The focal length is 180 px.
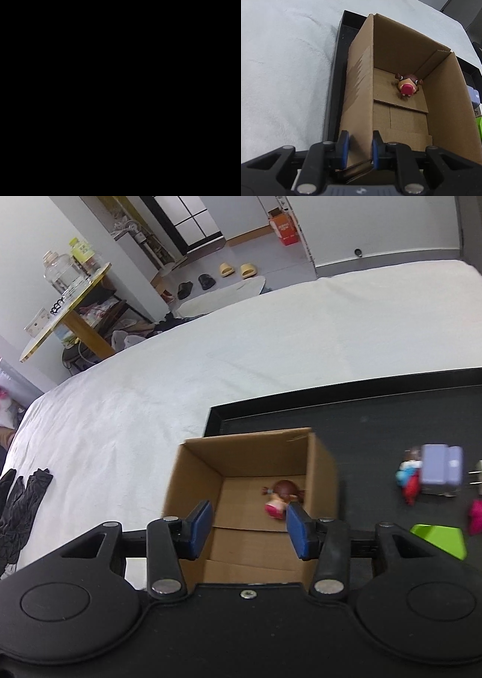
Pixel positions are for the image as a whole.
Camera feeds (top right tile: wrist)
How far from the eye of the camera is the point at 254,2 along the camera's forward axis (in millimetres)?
298

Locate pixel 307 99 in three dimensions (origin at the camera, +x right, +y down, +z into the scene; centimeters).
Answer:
(-7.2, 0.3, 23.8)

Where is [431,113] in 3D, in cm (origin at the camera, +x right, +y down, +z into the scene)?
(11.2, 2.5, 27.7)

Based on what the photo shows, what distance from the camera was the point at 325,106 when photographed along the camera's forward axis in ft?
0.80

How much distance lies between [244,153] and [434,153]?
0.19 metres

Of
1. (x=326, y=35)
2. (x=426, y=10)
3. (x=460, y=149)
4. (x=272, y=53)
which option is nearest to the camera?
(x=460, y=149)

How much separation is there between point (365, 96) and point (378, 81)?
12.5 cm

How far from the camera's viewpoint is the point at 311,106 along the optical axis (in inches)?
9.29

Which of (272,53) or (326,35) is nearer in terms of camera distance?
(272,53)

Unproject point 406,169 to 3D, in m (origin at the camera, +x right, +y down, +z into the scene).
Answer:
(0.020, 0.031, 0.074)

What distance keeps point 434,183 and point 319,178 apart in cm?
5.2

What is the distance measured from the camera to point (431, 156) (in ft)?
0.28

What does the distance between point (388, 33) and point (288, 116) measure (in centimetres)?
17.4

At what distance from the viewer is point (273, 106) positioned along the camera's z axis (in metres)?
0.21

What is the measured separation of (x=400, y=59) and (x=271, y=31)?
22.3 cm

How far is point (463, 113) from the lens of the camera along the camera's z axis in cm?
22.1

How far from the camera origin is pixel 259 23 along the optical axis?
10.77 inches

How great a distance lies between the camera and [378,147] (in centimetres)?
10.7

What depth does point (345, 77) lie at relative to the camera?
27.0 cm

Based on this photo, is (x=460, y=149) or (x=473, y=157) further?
(x=460, y=149)

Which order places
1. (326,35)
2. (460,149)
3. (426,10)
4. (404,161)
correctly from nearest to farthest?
(404,161), (460,149), (326,35), (426,10)

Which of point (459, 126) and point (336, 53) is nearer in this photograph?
point (459, 126)

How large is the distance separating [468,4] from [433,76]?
1.45m
